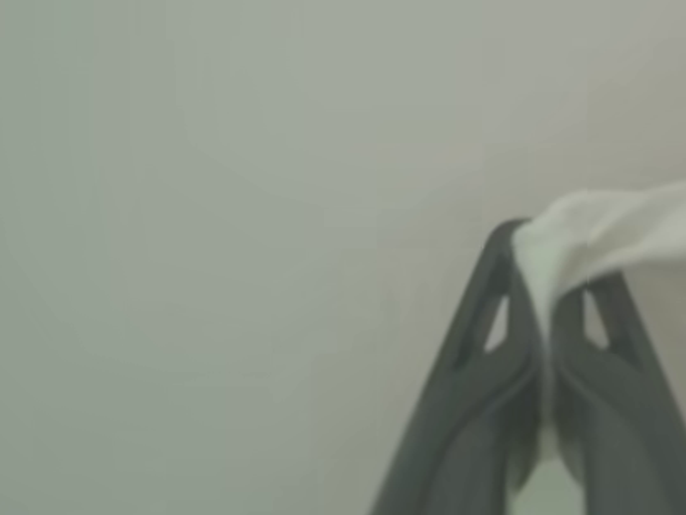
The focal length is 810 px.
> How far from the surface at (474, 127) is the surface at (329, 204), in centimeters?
About 5.9 cm.
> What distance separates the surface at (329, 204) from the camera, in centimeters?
About 30.4 cm.
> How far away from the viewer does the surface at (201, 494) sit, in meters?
About 0.365 m.
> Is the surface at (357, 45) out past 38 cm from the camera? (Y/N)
N.
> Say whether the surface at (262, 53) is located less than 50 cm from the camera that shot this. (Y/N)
Y.
